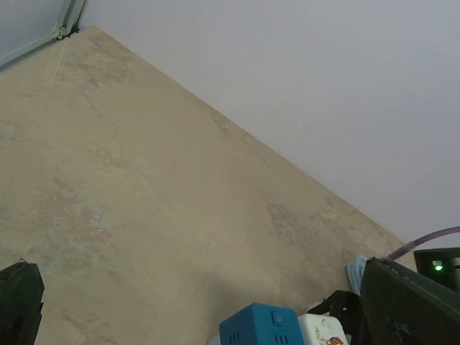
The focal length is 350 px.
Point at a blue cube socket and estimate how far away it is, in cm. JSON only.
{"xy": [260, 337], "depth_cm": 31.6}
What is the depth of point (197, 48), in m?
0.654
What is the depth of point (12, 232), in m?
0.344
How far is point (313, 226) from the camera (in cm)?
63.3
